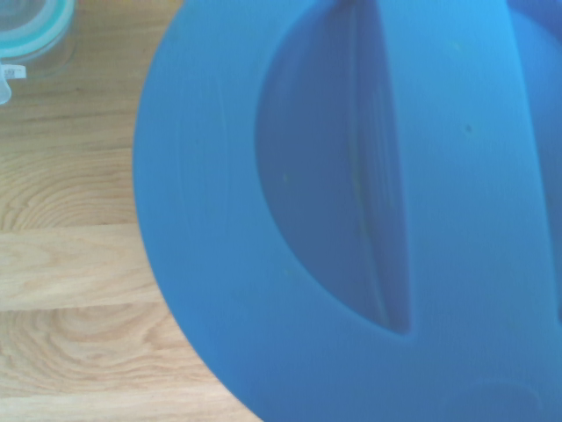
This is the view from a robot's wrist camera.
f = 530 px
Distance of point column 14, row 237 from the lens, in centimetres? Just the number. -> 34.0
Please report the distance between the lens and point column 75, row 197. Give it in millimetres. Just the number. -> 348
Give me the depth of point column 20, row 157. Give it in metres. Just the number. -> 0.350
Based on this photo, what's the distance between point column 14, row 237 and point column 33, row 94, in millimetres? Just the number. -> 97
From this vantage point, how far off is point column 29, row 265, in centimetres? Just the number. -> 33.7
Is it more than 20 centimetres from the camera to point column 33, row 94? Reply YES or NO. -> YES
